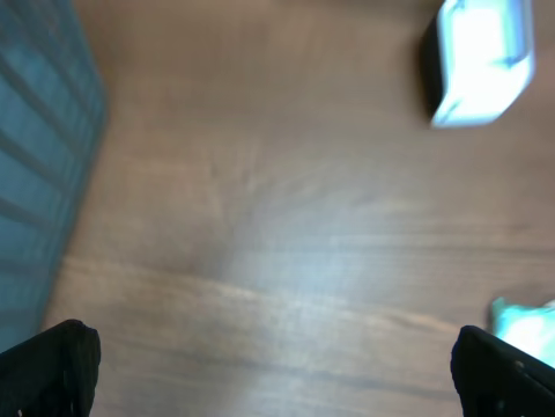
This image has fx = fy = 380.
Point x=335, y=348 sits 38cm from the camera.
From point x=335, y=348 to point x=285, y=345 it is 5cm.
In camera coordinates, point x=411, y=81 has a depth of 46cm.
The picture puts point x=375, y=140 at a depth of 44cm.
From the viewpoint of this photo, point x=285, y=345 is 38cm away.
The z-distance from the camera to point x=448, y=156 is 45cm.
Point x=65, y=125 sits 30cm from the camera.
Measured point to point, point x=65, y=125 and point x=236, y=121 are 18cm apart.
